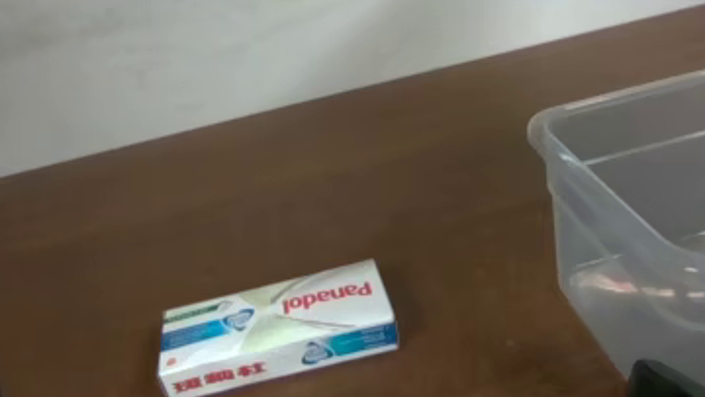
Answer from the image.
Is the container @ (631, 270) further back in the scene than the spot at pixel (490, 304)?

no

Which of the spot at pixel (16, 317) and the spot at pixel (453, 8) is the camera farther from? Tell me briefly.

The spot at pixel (453, 8) is farther.

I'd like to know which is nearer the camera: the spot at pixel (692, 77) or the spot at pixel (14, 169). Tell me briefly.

The spot at pixel (692, 77) is nearer.

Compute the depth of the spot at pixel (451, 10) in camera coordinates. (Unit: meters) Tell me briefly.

About 0.619 m from the camera.

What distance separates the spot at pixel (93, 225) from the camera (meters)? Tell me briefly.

Roughly 0.508 m.

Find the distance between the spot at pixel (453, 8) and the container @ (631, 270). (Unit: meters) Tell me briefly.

Looks like 0.425 m.

